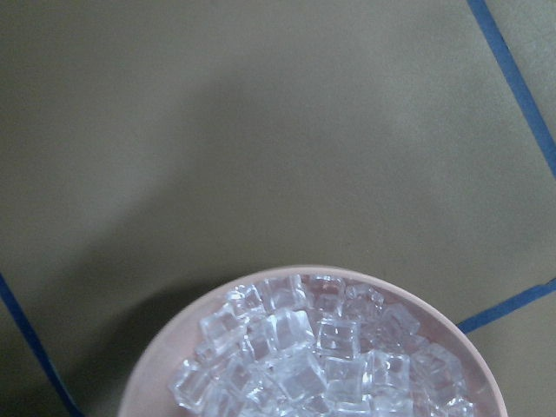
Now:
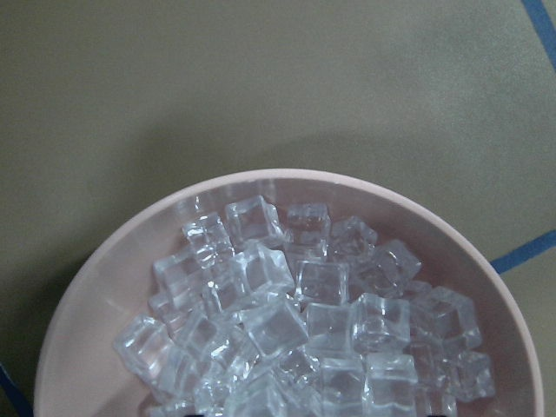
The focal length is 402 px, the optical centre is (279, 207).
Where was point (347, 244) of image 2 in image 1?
[359, 305]
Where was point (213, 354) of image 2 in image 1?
[248, 396]
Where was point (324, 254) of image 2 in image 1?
[339, 315]
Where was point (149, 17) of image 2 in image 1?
[191, 105]
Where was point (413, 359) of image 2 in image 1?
[413, 402]
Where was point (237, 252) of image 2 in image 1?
[269, 314]
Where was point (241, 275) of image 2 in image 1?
[271, 331]
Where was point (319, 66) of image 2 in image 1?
[335, 146]
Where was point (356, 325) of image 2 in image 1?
[366, 375]
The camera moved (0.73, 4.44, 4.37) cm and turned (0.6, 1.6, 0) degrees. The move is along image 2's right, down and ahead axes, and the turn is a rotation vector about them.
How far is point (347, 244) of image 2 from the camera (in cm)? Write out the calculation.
In image 1: (359, 305)
Lens distortion: small
Corrected for the turn = (359, 305) rotated by (-0.6, -1.6, 0) degrees = (348, 309)
Disparity in y = 309 - 244 = 65 px
Pixels from centre = 309 - 207 = 102 px
Depth = (focal length * move down - pixels from centre * move ahead) / disparity = (402 * 4.44 - 102 * 4.37) / 65 = (1784.88 - 445.74) / 65 = 1339.14 / 65 = 20.6 cm
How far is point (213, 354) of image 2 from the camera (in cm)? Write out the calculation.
In image 1: (248, 396)
Lens distortion: small
Corrected for the turn = (248, 396) rotated by (-0.6, -1.6, 0) degrees = (236, 402)
Disparity in y = 402 - 354 = 48 px
Pixels from centre = 402 - 207 = 195 px
Depth = (focal length * move down - pixels from centre * move ahead) / disparity = (402 * 4.44 - 195 * 4.37) / 48 = (1784.88 - 852.15) / 48 = 932.73 / 48 = 19.4 cm
